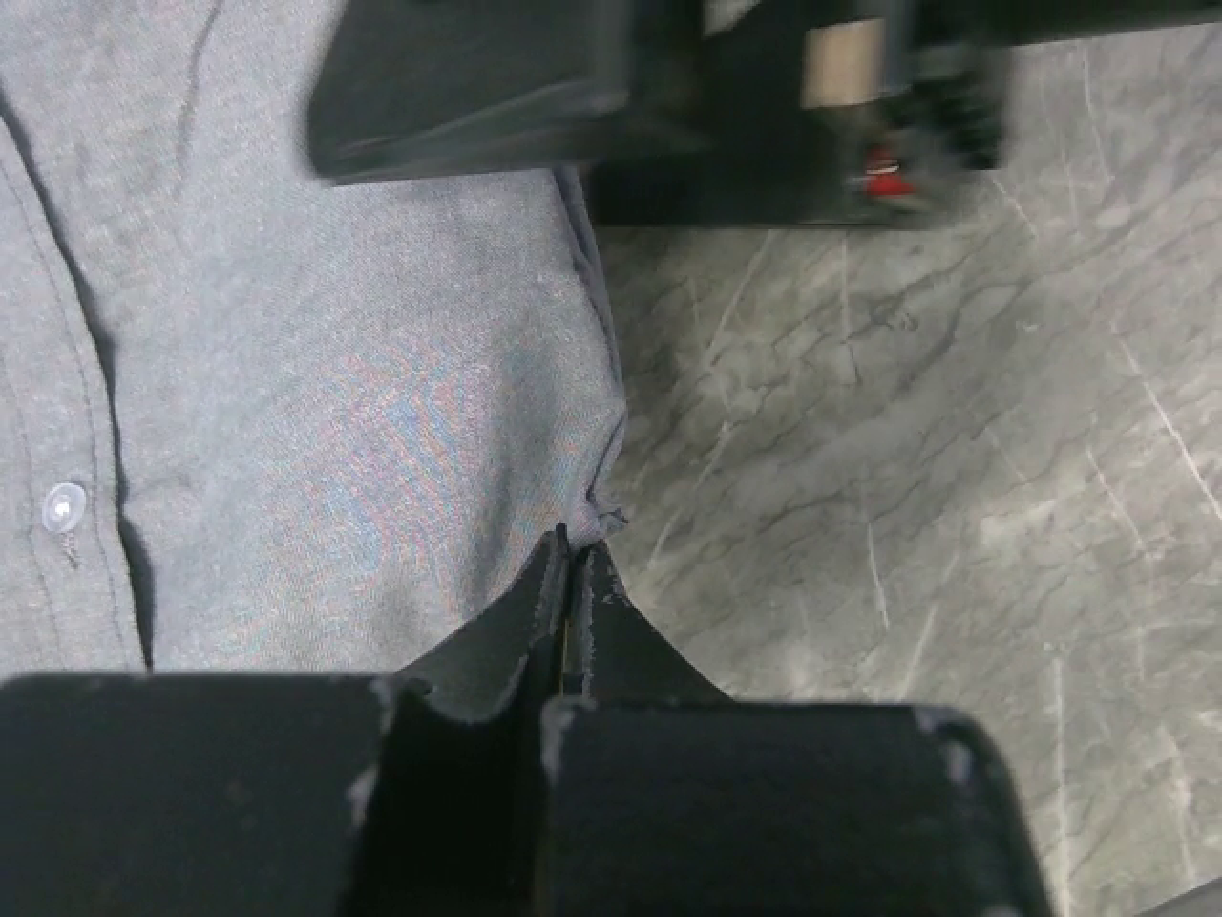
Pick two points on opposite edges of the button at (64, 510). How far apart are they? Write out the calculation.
True size ~ 1.3 cm
Edge pixels: (64, 484), (64, 532)
Apparent size = 532 - 484 = 48 px
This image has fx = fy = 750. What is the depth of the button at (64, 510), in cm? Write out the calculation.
Depth = focal length * true size / apparent size = 750 * 1.3 / 48 = 20.3 cm
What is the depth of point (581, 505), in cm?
15.2
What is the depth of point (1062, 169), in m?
0.20
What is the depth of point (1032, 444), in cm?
20.9
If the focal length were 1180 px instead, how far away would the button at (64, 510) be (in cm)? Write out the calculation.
Depth = focal length * true size / apparent size = 1180 * 1.3 / 48 = 32.0 cm
